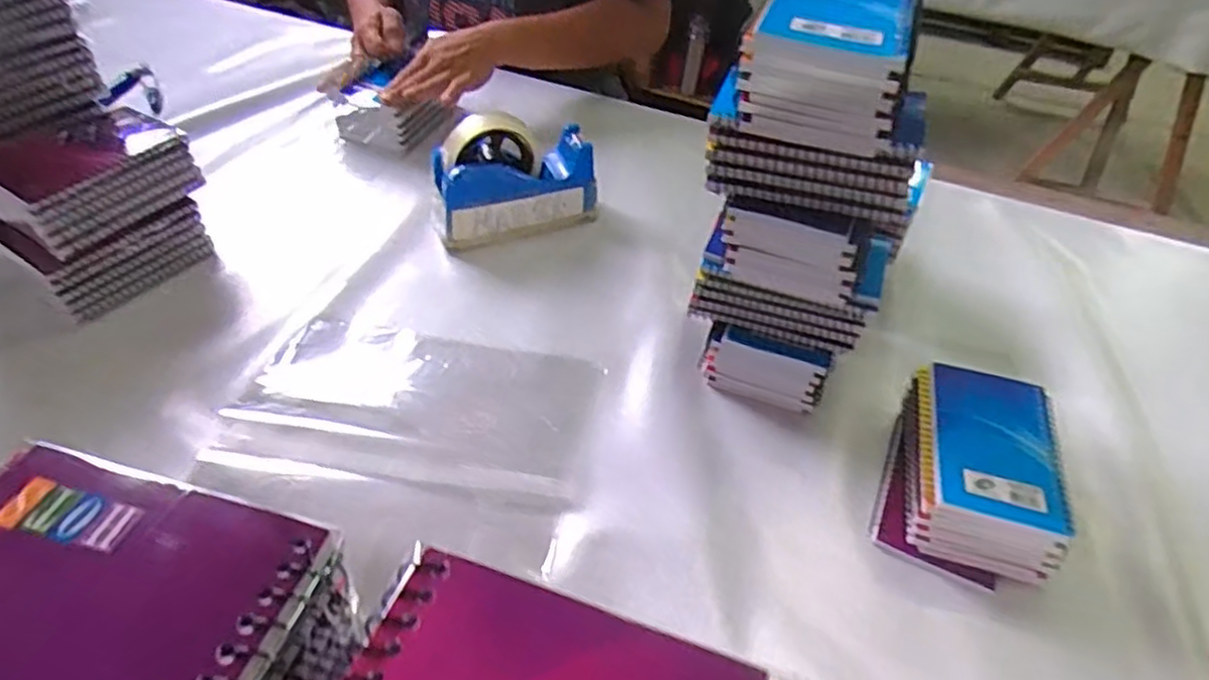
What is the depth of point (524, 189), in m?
0.659
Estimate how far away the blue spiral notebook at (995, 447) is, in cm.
49.5
